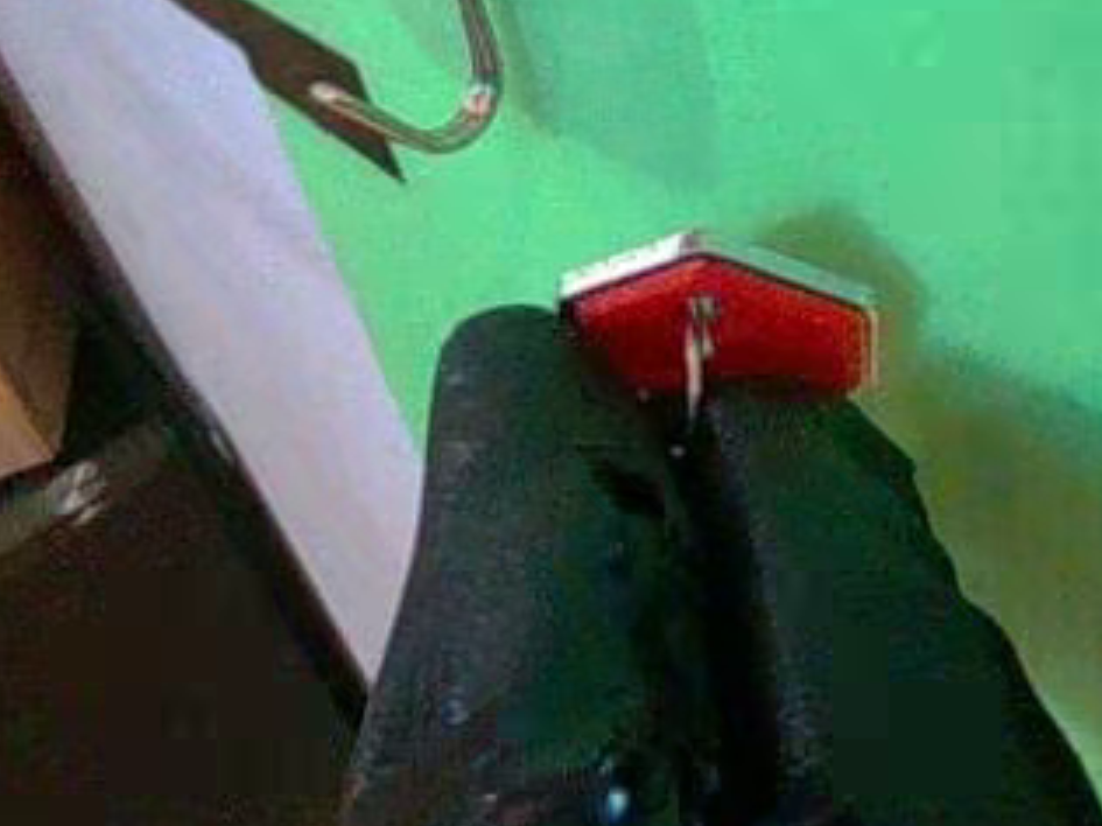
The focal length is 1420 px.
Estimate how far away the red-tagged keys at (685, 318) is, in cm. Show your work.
Real size: about 2.1 cm
Endpoints: (571, 318), (872, 318)
Apparent size = 872 - 571 = 301 px
Distance = focal length * real size / apparent size = 1420 * 2.1 / 301 = 9.9 cm
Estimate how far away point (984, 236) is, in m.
0.088
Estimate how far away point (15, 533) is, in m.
0.558
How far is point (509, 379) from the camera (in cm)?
8.9
